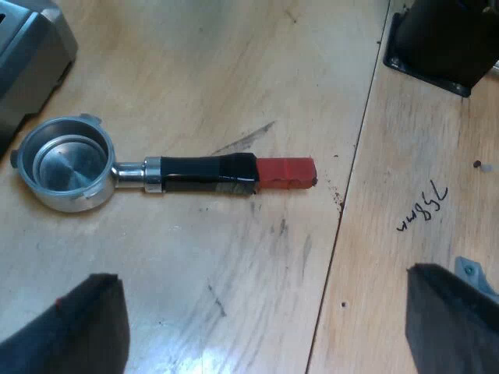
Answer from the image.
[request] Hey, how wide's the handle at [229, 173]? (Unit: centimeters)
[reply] My estimate is 2.6 cm.
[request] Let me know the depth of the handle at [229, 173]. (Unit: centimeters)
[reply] It's 34.8 cm away.
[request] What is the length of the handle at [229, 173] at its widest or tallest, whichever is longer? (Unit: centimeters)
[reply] Estimated 7.0 cm.
